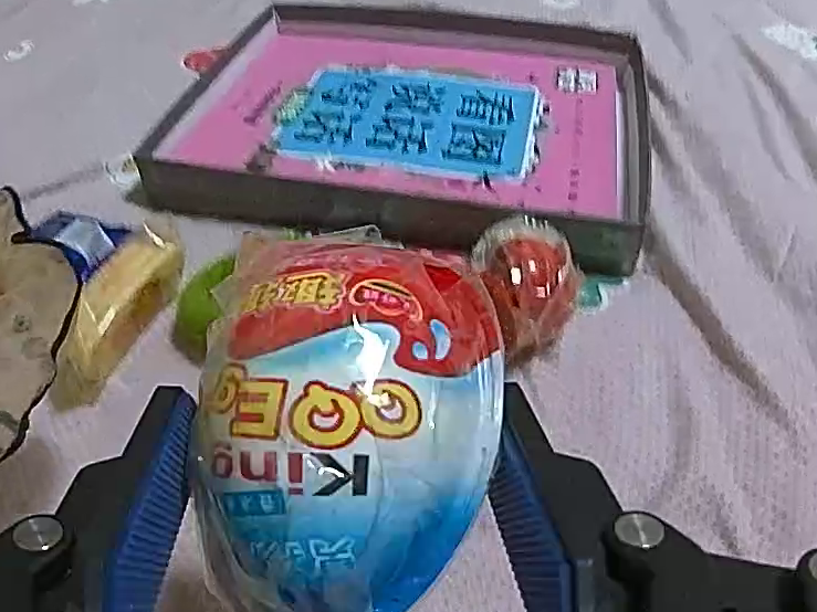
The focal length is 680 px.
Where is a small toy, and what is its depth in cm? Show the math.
Position in the image: (522, 257)
Opposite edges: (508, 219), (553, 343)
Size in pixels = sqrt((553 - 508)^2 + (343 - 219)^2) = 132 px
True size: about 6.0 cm
Depth = focal length * true size / size in pixels = 680 * 6.0 / 132 = 30.9 cm
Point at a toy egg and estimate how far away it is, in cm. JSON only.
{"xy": [349, 392], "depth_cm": 9.4}
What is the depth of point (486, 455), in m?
0.097
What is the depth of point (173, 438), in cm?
10.1
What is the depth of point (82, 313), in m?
0.296
